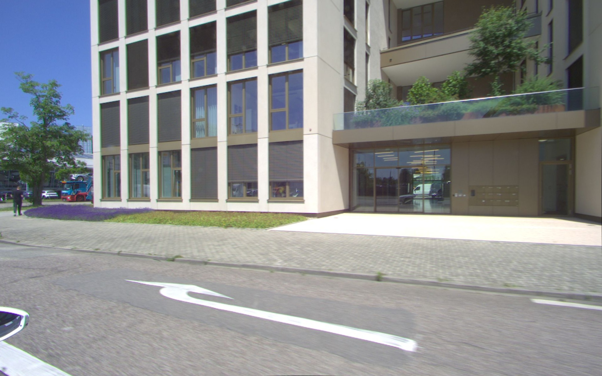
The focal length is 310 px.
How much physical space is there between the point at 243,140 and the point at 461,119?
11423 millimetres

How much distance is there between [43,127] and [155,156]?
56.1ft

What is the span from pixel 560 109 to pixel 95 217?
75.5 ft

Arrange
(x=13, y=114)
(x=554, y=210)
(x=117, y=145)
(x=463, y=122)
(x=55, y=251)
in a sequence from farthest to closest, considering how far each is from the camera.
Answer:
(x=13, y=114) → (x=117, y=145) → (x=554, y=210) → (x=463, y=122) → (x=55, y=251)

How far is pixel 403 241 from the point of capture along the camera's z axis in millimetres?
9175

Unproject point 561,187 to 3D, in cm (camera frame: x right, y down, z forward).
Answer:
(1399, -33, 1657)

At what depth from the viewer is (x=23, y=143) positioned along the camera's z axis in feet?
89.8

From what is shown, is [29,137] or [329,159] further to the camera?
[29,137]

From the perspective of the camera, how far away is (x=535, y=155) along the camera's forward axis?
1538 centimetres

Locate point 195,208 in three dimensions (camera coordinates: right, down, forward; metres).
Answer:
(-6.40, 0.84, 18.64)

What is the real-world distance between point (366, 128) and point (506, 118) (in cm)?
628

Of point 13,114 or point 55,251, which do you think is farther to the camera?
point 13,114

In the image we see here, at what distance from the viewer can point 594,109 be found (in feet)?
41.6

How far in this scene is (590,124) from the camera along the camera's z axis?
41.7ft

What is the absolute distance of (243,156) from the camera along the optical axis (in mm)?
17377

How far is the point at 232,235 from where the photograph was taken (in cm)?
1048

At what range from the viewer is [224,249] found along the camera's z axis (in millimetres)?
8371

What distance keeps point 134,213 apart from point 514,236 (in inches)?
687

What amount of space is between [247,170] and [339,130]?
549 centimetres

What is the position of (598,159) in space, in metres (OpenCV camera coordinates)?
(12.45, -1.36, 12.89)

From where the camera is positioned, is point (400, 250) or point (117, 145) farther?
point (117, 145)

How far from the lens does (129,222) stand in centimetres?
1469

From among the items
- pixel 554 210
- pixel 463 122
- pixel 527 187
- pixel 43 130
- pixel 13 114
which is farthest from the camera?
pixel 43 130
